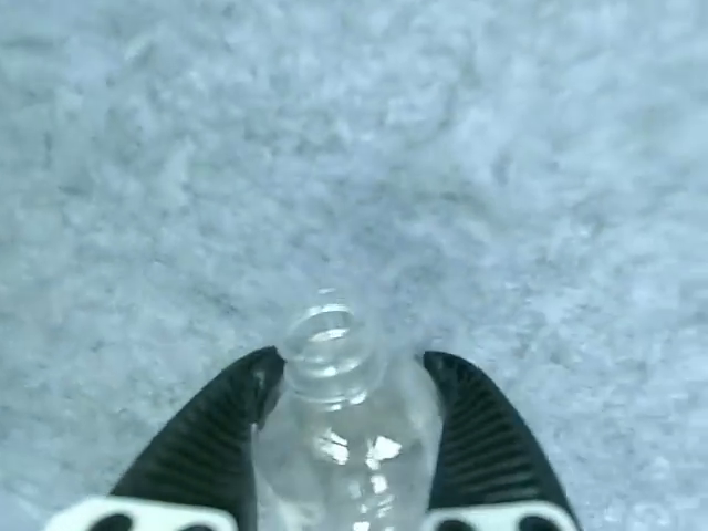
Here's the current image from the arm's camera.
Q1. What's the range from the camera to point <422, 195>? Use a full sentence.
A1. The distance from the camera to point <422, 195> is 10.3 centimeters.

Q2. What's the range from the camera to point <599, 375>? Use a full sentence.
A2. The distance from the camera to point <599, 375> is 12.1 centimeters.

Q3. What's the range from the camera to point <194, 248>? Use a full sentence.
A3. The distance from the camera to point <194, 248> is 11.4 centimeters.

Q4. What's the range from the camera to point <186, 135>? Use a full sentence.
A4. The distance from the camera to point <186, 135> is 10.2 centimeters.

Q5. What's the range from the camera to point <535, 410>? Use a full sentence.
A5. The distance from the camera to point <535, 410> is 12.8 centimeters.

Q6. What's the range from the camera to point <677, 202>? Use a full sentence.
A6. The distance from the camera to point <677, 202> is 10.0 centimeters.

